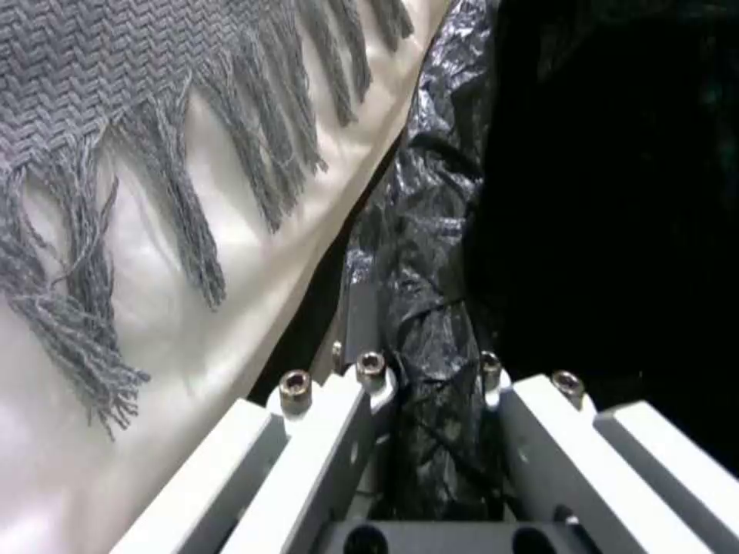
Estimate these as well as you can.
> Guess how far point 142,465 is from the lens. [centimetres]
Roughly 18.2cm from the viewpoint.
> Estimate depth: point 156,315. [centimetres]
Close to 19.5cm.
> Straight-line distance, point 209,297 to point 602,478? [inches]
Best guess: 8.0in.
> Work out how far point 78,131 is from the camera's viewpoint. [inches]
Around 7.2in.
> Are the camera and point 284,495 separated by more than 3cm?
yes
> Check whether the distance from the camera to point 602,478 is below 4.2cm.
no
